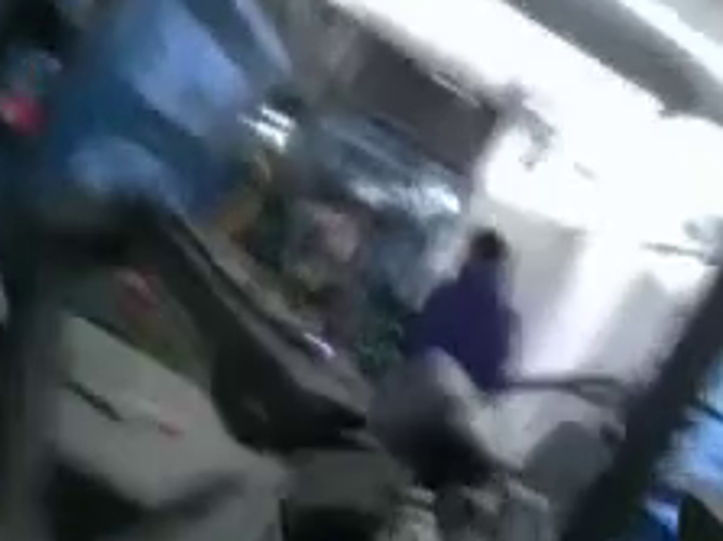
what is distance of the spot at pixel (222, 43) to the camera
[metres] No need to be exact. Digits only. 1.3
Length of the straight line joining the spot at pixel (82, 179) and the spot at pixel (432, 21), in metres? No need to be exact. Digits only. 3.9
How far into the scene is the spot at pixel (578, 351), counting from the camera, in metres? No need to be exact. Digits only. 4.9
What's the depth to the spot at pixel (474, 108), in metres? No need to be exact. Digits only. 4.9
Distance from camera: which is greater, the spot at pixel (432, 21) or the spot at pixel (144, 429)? spot at pixel (432, 21)
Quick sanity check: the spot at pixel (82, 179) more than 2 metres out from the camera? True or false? false
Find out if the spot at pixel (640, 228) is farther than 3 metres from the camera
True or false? true
